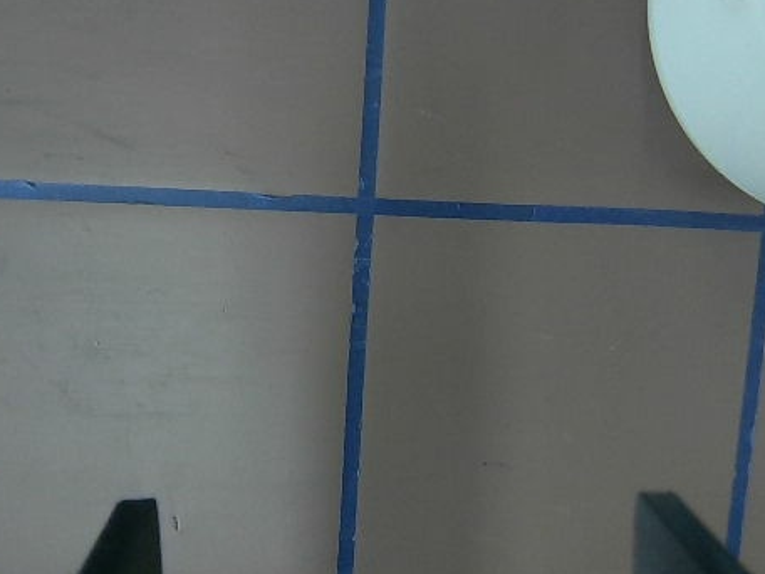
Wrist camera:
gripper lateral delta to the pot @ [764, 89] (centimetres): right 17.4
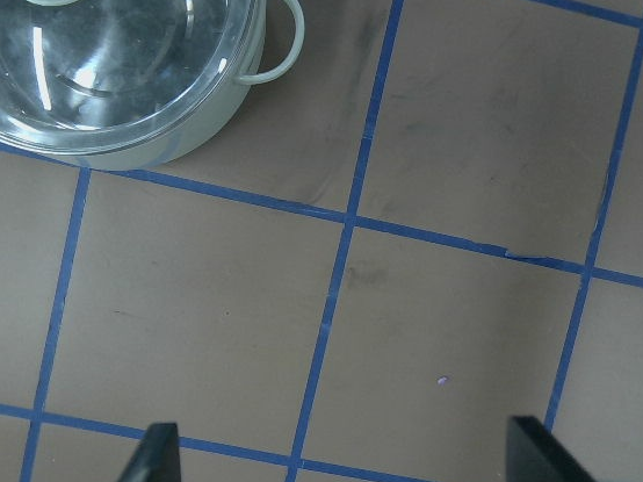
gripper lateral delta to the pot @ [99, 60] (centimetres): left 16.5
